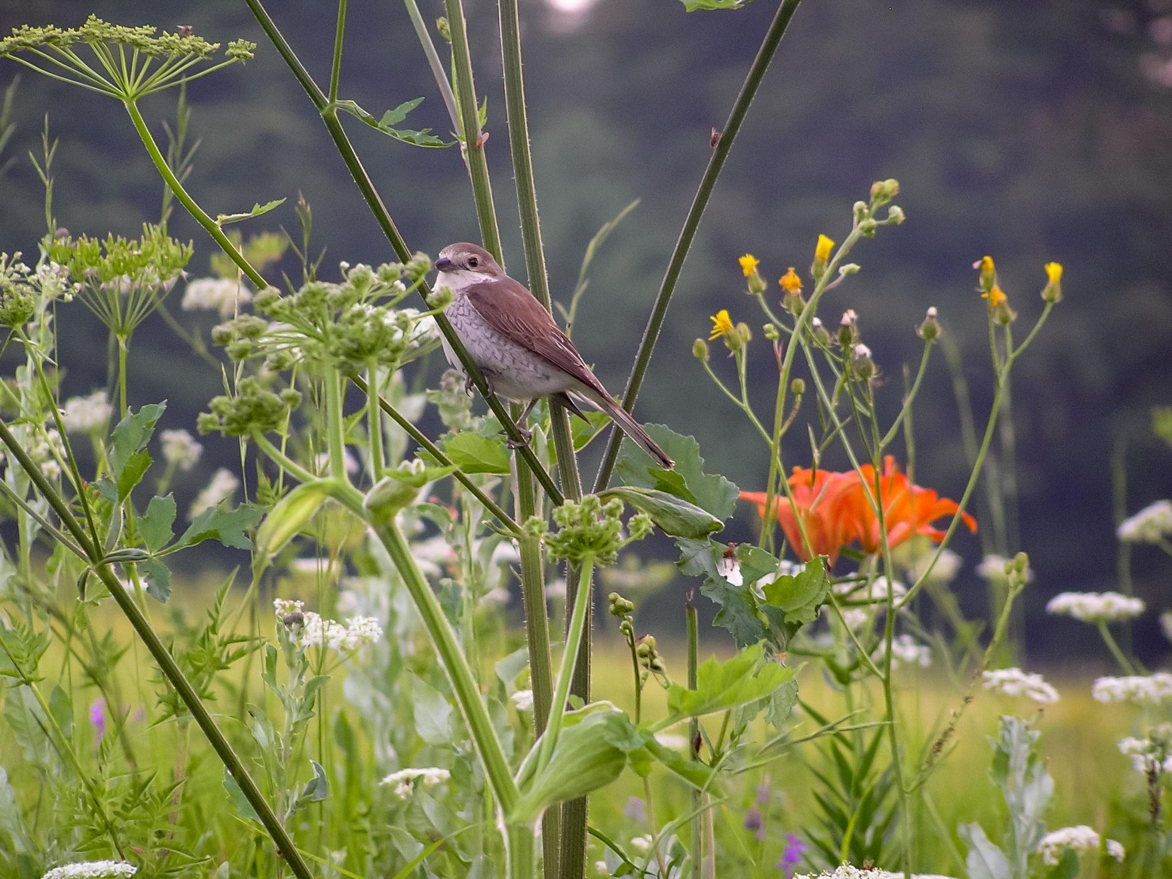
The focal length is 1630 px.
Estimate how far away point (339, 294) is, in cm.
65.6
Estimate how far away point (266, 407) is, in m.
0.655
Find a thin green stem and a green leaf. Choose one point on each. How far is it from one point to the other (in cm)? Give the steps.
Thin green stem: at (190, 200), depth: about 77.7 cm
Green leaf: at (728, 684), depth: about 70.7 cm
Offset in the image plane: about 33.3 cm
Depth offset = 77.7 - 70.7 = 7.0 cm
Distance = sqrt(offset in the image plane^2 + depth offset^2) = sqrt(33.3^2 + 7.0^2) = 34.0 cm
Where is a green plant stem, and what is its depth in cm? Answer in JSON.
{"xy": [449, 664], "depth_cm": 66.0}
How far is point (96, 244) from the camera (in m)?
0.939
